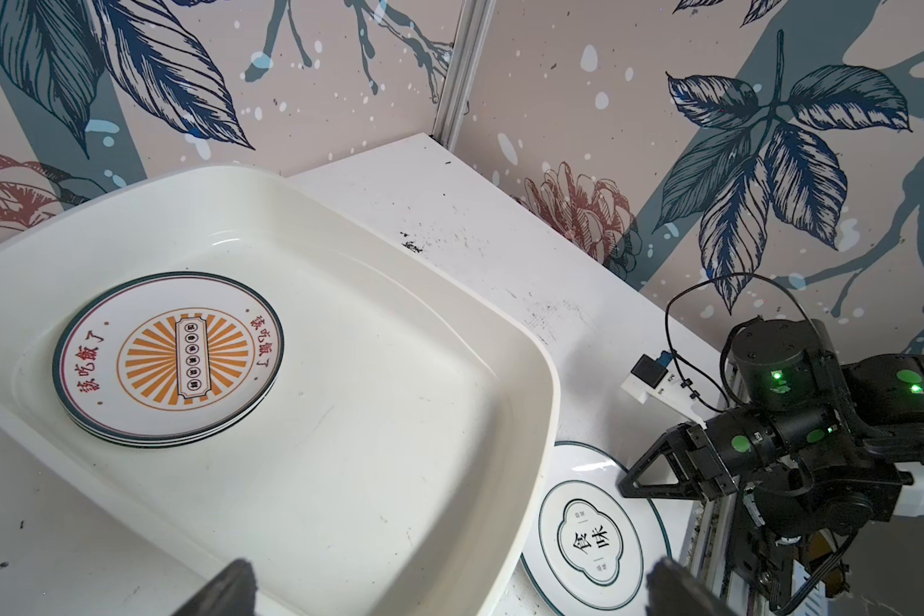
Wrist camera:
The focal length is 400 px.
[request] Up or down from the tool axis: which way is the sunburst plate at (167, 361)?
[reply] down
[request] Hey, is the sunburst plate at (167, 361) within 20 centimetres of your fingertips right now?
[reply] no
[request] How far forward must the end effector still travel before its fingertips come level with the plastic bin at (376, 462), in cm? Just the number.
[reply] 24.7
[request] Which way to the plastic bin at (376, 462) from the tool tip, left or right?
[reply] left
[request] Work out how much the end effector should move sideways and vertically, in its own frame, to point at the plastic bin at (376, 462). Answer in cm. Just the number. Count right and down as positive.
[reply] (-6.9, 18.5)
